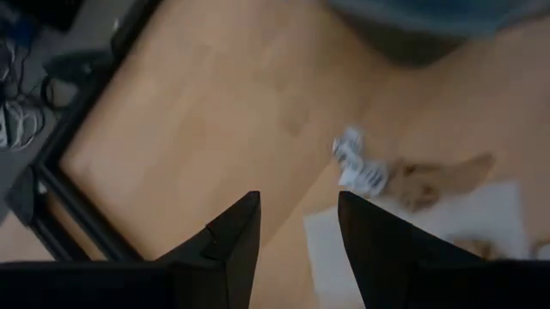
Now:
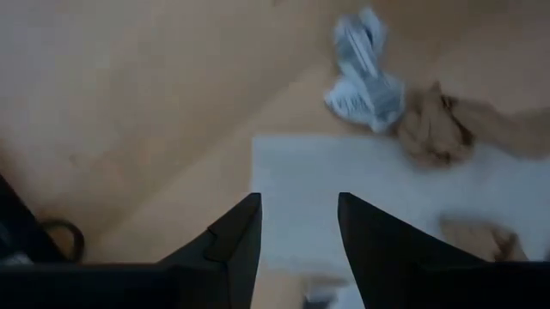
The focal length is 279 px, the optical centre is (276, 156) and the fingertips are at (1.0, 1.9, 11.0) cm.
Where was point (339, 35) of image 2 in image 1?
[334, 148]
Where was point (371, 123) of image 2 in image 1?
[369, 190]
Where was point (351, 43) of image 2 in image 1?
[342, 150]
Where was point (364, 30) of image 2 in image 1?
[348, 140]
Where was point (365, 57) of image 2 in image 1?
[353, 155]
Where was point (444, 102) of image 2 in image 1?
[407, 170]
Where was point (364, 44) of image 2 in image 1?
[350, 148]
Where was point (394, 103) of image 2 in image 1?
[380, 175]
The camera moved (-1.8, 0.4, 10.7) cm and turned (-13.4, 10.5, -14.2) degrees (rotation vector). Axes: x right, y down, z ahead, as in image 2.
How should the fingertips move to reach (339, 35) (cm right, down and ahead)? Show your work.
In image 1: (334, 148)
Lens distortion: small
With the camera's turn undone = (334, 148) rotated by (13.4, -10.5, 14.2) degrees = (292, 91)
Shift in y = 91 − 35 = 56 px
Pixels from centre = 91 − 156 = -65 px
Depth = (focal length × move down − pixels from centre × move ahead) ÷ shift = (279 × 0.4 − (-65) × 10.7) ÷ 56 = (111.6 − (-695.5)) ÷ 56 = 807.1 ÷ 56 = 14.4 cm
Right of the camera = (x − centre x) × depth ÷ focal length = (339 − 276) × 14.4 ÷ 279 = 3.3 cm
Down from the camera = (y − centre y) × depth ÷ focal length = (35 − 156) × 14.4 ÷ 279 = -6.2 cm
Offset = (right, down, depth) − fingertips = (3.3, -6.2, 14.4) − (1.0, 1.9, 11.0) = (2.3, -8.1, 3.4) cm
Between the fingers? no
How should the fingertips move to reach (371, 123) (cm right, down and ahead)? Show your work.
In image 1: (369, 190)
Lens distortion: small
With the camera's turn undone = (369, 190) rotated by (13.4, -10.5, 14.2) degrees = (312, 140)
Shift in x = 312 − 371 = -59 px
Pixels from centre = 312 − 276 = 36 px
Depth = (focal length × move right − pixels from centre × move ahead) ÷ shift = (279 × (-1.8) − 36 × 10.7) ÷ (-59) = (-502.2 − 385.2) ÷ (-59) = -887.4 ÷ (-59) = 15.0 cm
Right of the camera = (x − centre x) × depth ÷ focal length = (371 − 276) × 15.0 ÷ 279 = 5.1 cm
Down from the camera = (y − centre y) × depth ÷ focal length = (123 − 156) × 15.0 ÷ 279 = -1.8 cm
Offset = (right, down, depth) − fingertips = (5.1, -1.8, 15.0) − (1.0, 1.9, 11.0) = (4.1, -3.7, 4.0) cm
Between the fingers? no
